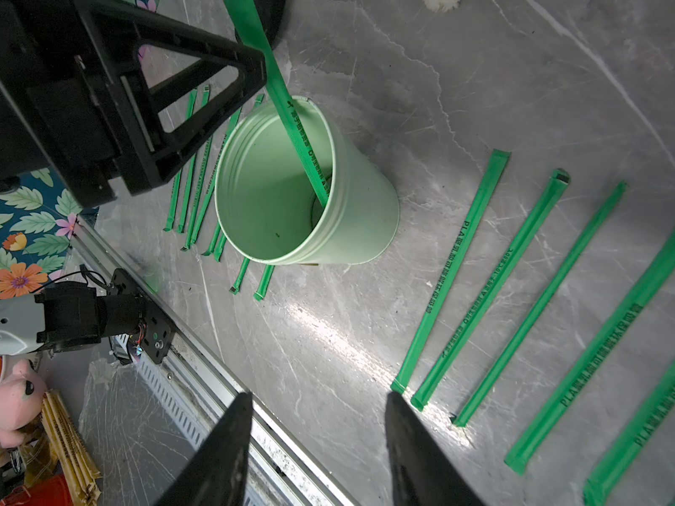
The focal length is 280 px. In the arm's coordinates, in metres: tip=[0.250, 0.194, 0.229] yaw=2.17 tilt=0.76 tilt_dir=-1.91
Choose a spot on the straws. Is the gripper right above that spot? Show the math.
Straws: at (299, 127)
Spot straight below the gripper: (417, 327)
Offset right in the picture ≈ -0.047 m
Offset up in the picture ≈ 0.137 m
Picture right, in the arm's axes = (cos(yaw), sin(yaw)) = (cos(2.17), sin(2.17)) = (-0.564, 0.826)
Picture up, in the arm's axes = (-sin(yaw), cos(yaw)) = (-0.826, -0.564)
Move = offset right · picture right + offset up · picture up = -0.047 · (-0.564, 0.826) + 0.137 · (-0.826, -0.564) = (-0.087, -0.116) m
Goal = tip + move = (0.250, 0.194) + (-0.087, -0.116) = (0.163, 0.078) m
Distance to move = √((-0.087)² + (-0.116)²) = 0.145 m
Lined up (within 0.02 m)? 0.145 ≥ 0.02, so no
